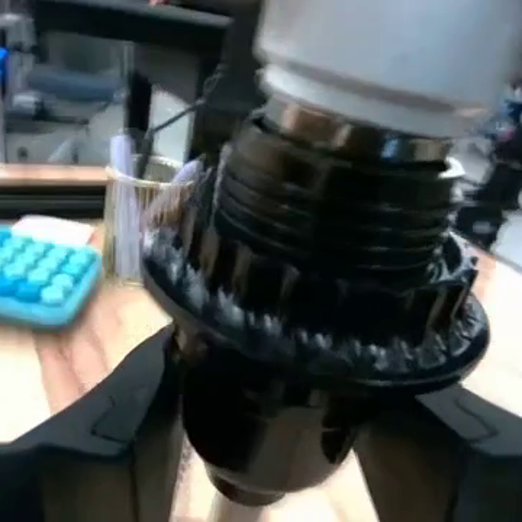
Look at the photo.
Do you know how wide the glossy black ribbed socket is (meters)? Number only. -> 0.049
